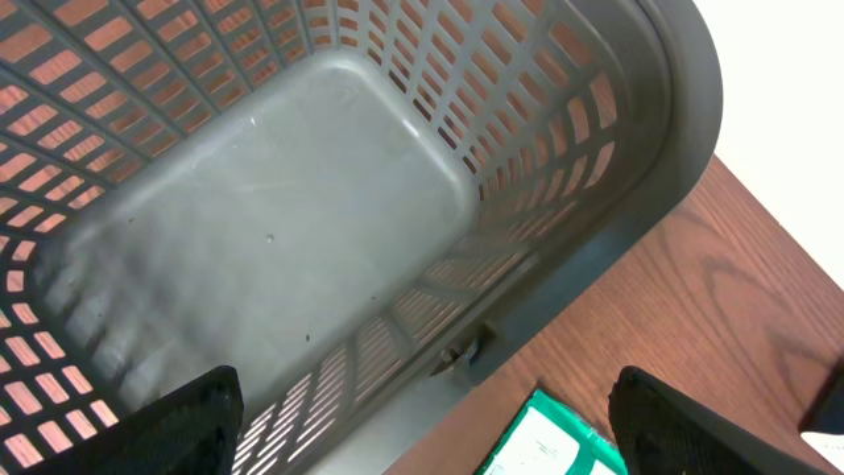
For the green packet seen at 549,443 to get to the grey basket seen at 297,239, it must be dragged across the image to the left.
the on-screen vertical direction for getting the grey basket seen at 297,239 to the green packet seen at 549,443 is down
